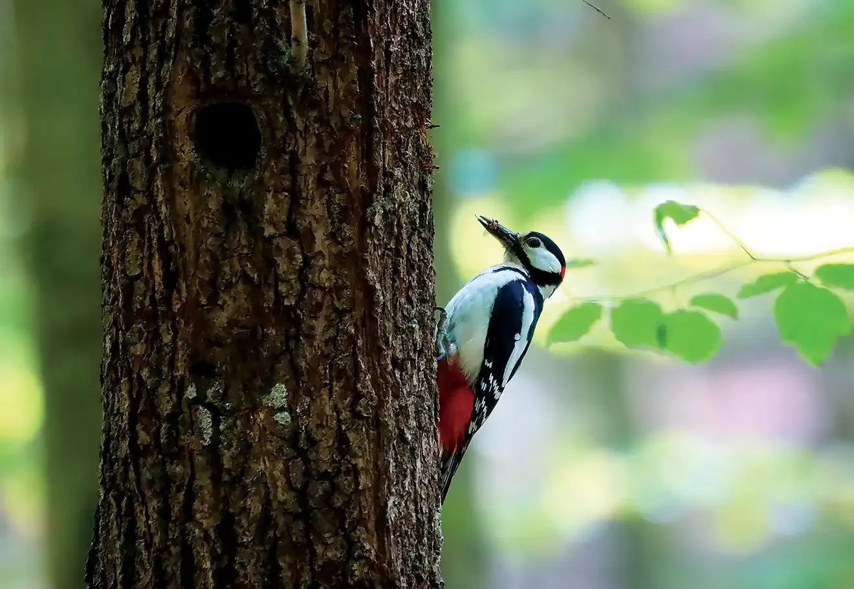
how big is the great spotted woodpecker near (490, 337) lengthwise -> 21.5 cm.
The great spotted woodpecker near (490, 337) — how wide is it in reality? -> 6.9 cm.
In this picture, how far from the camera is the great spotted woodpecker near (490, 337)? -> 83.5 cm.
